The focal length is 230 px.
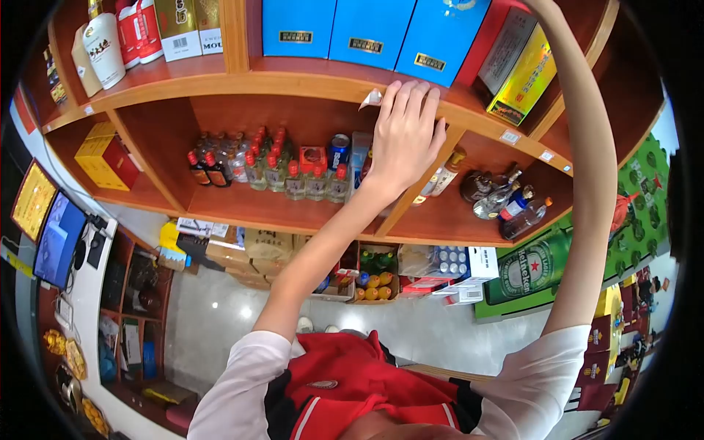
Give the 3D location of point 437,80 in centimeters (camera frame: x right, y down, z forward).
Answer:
(15.3, -20.0, 29.1)

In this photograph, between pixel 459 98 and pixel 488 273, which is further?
pixel 488 273

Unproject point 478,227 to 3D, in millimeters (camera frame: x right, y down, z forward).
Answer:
(553, 82, 780)

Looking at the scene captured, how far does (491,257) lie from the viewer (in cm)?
111.9

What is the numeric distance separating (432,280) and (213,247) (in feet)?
3.792

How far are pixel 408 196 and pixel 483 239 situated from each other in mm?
524

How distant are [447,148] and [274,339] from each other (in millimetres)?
396

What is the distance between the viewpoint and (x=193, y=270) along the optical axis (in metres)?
1.403

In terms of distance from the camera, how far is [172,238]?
1222mm

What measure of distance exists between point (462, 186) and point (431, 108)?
2.182ft

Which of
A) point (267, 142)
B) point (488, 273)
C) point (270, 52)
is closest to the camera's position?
point (270, 52)

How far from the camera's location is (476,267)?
42.29 inches

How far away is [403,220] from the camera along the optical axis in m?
0.783

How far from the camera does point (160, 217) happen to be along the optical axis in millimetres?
1953

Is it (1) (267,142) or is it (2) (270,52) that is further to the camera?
(1) (267,142)

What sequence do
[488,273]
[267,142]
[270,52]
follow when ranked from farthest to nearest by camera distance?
[488,273] → [267,142] → [270,52]

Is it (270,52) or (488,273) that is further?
(488,273)

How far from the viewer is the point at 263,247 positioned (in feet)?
2.801

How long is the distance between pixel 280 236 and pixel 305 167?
38.3 centimetres

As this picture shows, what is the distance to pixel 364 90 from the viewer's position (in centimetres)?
26.6

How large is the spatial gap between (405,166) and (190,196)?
701 mm

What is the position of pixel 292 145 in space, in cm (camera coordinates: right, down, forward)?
(-15.6, -19.9, 70.5)

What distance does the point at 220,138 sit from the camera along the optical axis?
641mm
